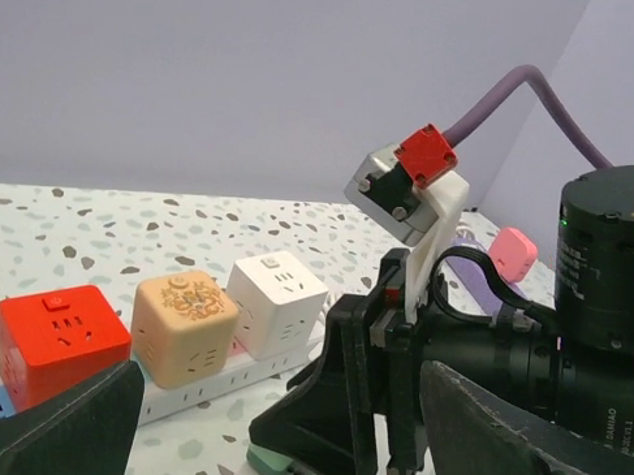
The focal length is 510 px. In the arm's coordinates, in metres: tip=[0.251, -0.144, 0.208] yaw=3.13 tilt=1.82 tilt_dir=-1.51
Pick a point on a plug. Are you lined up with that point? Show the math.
Plug: pixel (277, 294)
Spot straight below the gripper: below the picture
Offset right in the picture ≈ 0.019 m
Offset up in the picture ≈ 0.207 m
Picture right, in the arm's axes = (cos(yaw), sin(yaw)) = (cos(3.13), sin(3.13)) = (-1.000, 0.012)
Picture up, in the arm's axes = (-sin(yaw), cos(yaw)) = (-0.012, -1.000)
Move = offset right × picture right + offset up × picture up = 0.019 × (-1.000, 0.012) + 0.207 × (-0.012, -1.000) = (-0.021, -0.207) m
New position = tip + move = (0.251, -0.144) + (-0.021, -0.207) = (0.230, -0.351) m
Distance to move = √((-0.021)² + (-0.207)²) = 0.208 m
Lined up (within 0.02 m)? 0.208 ≥ 0.02, so no
